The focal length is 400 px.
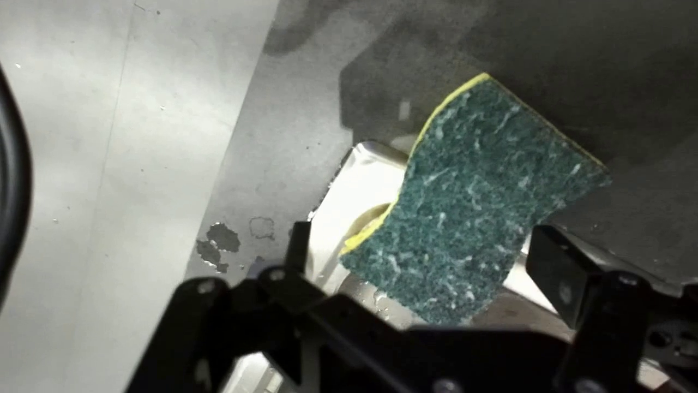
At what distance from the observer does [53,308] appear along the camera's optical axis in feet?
5.35

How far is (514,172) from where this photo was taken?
0.17 meters

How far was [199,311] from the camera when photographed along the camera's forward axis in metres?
0.10

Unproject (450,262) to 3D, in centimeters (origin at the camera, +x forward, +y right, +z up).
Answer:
(18.6, 4.7, -3.1)

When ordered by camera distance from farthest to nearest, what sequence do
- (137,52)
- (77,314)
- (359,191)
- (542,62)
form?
(77,314), (137,52), (359,191), (542,62)

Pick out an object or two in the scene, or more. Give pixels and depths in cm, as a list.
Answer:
- sponge (469,207): 17.7 cm

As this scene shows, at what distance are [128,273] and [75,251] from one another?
211 mm

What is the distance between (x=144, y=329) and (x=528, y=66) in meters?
1.76

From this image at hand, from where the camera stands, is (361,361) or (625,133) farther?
(625,133)

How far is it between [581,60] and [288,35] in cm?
13.5

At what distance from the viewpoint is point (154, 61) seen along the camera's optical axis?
1128 millimetres

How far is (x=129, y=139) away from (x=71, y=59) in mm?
266

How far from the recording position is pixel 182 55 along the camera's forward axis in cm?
111.0

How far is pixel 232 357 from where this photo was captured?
114mm

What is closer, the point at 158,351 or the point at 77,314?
the point at 158,351

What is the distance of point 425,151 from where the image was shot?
0.17m

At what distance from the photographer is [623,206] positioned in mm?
203

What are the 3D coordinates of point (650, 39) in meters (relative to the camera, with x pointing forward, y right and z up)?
(0.171, 0.128, 0.067)
